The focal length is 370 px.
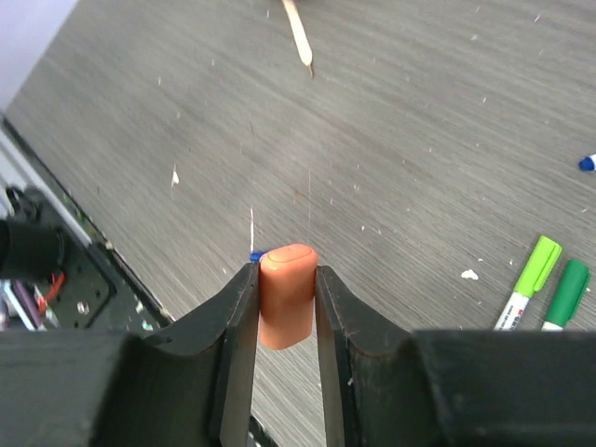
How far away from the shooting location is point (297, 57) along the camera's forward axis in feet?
1.119

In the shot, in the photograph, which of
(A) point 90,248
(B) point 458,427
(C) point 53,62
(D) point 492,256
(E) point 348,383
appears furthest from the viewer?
(C) point 53,62

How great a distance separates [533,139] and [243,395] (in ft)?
0.867

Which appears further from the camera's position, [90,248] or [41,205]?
[41,205]

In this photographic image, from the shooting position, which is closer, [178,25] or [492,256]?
[492,256]

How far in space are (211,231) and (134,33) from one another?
10.98 inches

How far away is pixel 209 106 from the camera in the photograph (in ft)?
1.214

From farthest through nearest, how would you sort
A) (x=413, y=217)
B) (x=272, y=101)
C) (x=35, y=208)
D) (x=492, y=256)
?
1. (x=35, y=208)
2. (x=272, y=101)
3. (x=413, y=217)
4. (x=492, y=256)

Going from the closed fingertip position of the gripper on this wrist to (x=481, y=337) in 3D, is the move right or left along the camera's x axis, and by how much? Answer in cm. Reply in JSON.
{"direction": "right", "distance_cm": 2.0}

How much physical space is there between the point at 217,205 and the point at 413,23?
0.762ft

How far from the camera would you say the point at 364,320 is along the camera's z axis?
86 mm

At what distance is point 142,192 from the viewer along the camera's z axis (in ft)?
1.253

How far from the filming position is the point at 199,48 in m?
0.390

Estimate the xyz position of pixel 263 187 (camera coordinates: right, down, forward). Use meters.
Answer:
(-0.027, -0.036, 0.329)

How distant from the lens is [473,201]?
0.858ft

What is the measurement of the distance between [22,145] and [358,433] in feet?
1.871

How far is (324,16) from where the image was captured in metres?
0.339

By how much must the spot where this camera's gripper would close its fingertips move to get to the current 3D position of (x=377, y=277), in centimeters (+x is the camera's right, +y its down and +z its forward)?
(6.6, 1.9, 12.7)

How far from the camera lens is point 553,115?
253 mm

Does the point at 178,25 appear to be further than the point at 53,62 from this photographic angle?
No

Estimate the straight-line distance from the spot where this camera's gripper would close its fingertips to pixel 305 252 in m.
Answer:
0.016

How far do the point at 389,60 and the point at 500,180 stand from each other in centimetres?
13.5

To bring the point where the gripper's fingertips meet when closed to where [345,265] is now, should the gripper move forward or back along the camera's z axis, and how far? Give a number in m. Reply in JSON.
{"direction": "forward", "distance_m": 0.138}

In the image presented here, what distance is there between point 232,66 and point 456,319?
0.309 meters

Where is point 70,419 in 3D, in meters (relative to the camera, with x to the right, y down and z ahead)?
(-0.018, 0.016, 0.030)

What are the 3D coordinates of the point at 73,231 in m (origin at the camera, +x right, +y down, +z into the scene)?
(-0.246, 0.004, 0.406)

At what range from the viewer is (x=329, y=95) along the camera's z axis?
12.65 inches
